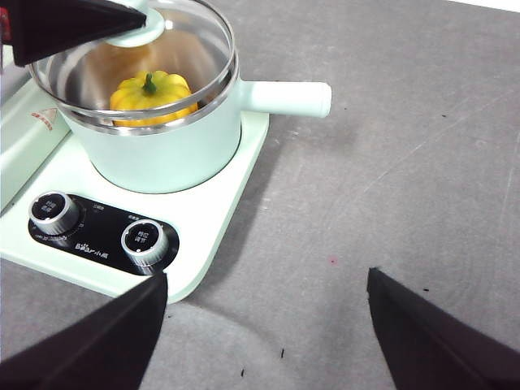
Operator: How far must the end effector move forward until its tips are level with the pumpkin at x=153, y=91?
Robot: 24 centimetres
Operator: To get the pumpkin at x=153, y=91 straight ahead of the gripper, up or down in its camera view?
Robot: up
